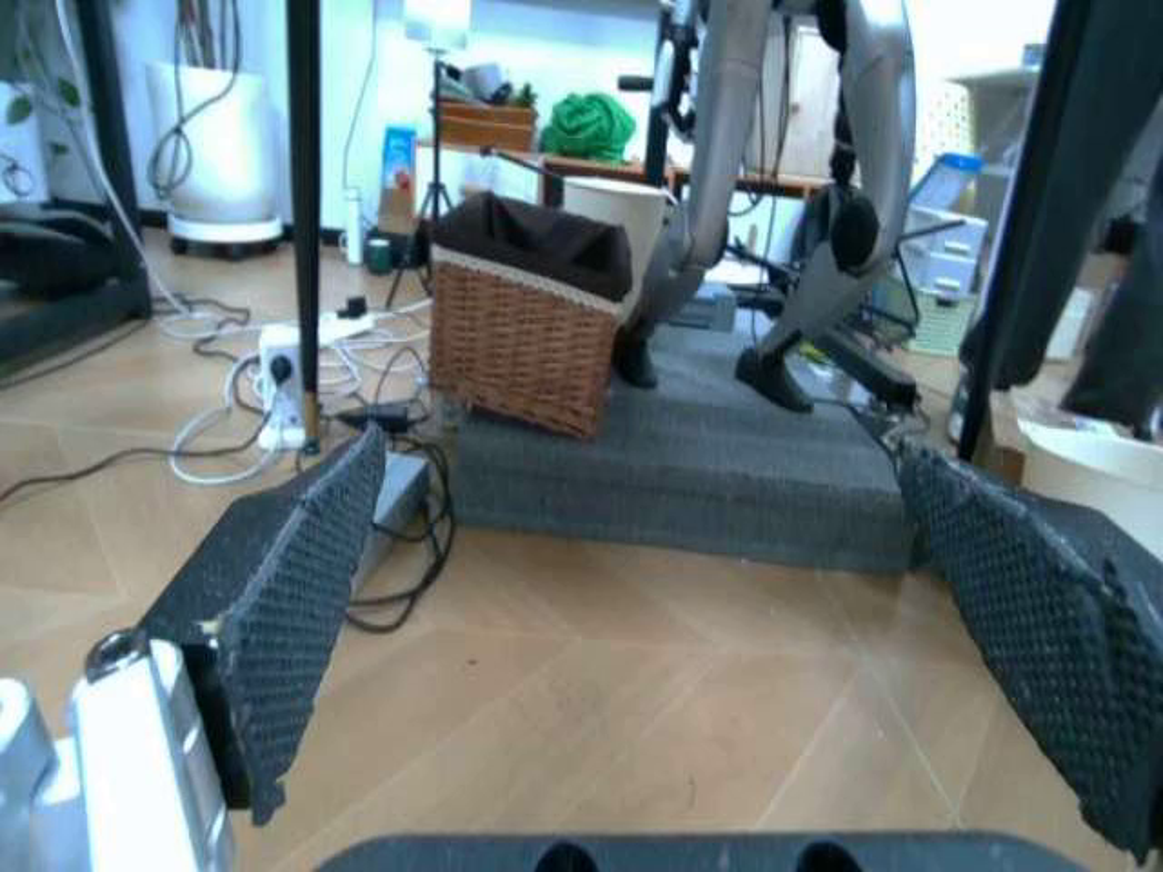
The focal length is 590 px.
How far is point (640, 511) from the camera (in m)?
0.953
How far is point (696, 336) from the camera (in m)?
1.544
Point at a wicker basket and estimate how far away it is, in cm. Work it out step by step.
Pixel: (522, 344)
Edge pixels: (433, 318), (607, 372)
Span in the image = sqrt((607 - 433)^2 + (372 - 318)^2) = 182 px
Actual span: about 28.5 cm
Distance = focal length * actual span / span in the image = 590 * 28.5 / 182 = 92.4 cm
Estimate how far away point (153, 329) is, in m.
1.530
